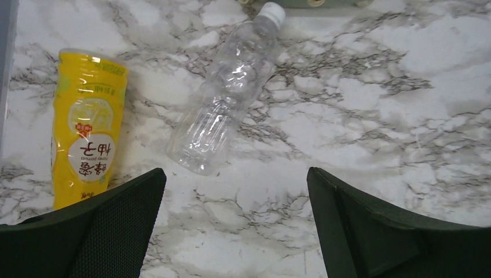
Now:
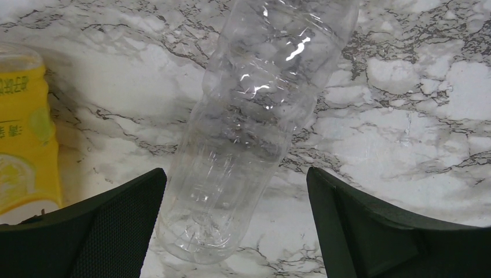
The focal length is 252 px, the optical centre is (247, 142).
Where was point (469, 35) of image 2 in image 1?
[344, 65]
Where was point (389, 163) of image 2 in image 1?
[317, 136]
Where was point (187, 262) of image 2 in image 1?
[185, 211]
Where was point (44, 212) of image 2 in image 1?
[109, 145]
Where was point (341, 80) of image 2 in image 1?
[280, 87]
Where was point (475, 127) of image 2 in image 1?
[363, 114]
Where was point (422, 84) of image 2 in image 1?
[326, 89]
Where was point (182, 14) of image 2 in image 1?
[198, 54]
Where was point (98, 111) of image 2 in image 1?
[146, 102]
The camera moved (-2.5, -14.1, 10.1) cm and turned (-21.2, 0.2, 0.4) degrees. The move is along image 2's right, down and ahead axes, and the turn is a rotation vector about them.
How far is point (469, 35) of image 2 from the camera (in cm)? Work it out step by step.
In image 1: (344, 65)
Lens distortion: small
Without the rotation = (344, 65) rotated by (21.2, -0.2, -0.4) degrees = (363, -57)
Shift in x = 363 - 469 = -106 px
Pixels from centre = 363 - 247 = 116 px
Depth = (focal length * move right - pixels from centre * move ahead) / shift = (252 * (-2.5) - 116 * 10.1) / (-106) = (-630 - 1171.6) / (-106) = -1801.6 / (-106) = 17.0 cm
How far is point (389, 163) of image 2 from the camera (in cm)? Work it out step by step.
In image 1: (317, 136)
Lens distortion: small
Without the rotation = (317, 136) rotated by (21.2, -0.2, -0.4) degrees = (321, 37)
Shift in y = 37 - 163 = -126 px
Pixels from centre = 37 - 142 = -105 px
Depth = (focal length * move down - pixels from centre * move ahead) / shift = (252 * (-14.1) - (-105) * 10.1) / (-126) = (-3553.2 - (-1060.5)) / (-126) = -2492.7 / (-126) = 19.8 cm
